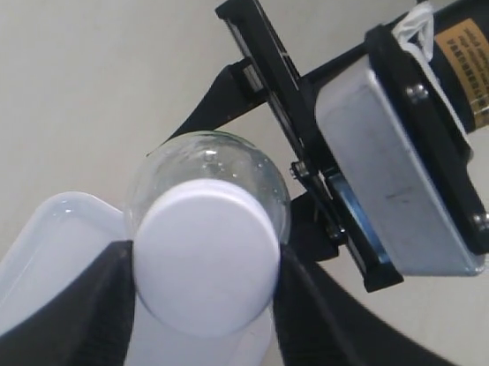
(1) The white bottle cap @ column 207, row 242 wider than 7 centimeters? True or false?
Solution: false
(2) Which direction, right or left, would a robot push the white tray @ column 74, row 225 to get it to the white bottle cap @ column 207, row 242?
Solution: right
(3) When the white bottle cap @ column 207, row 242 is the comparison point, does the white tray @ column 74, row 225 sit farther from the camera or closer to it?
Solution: farther
